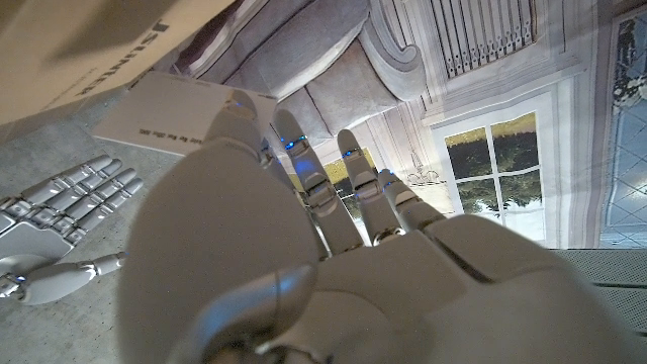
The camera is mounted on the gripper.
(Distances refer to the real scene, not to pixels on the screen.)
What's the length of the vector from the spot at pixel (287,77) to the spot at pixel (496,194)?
That's roughly 58.7 centimetres.

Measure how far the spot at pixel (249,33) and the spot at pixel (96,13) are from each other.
Around 51.5 centimetres, point to point.

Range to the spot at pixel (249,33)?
Close to 53.3 centimetres.

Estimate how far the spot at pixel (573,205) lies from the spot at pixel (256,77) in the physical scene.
82.0 centimetres or so.

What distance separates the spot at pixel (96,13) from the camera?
The depth is 9.9 centimetres.

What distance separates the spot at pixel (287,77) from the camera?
The spot at pixel (287,77) sits about 55.7 centimetres away.

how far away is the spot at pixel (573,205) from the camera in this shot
Estimated at 52.2 centimetres.

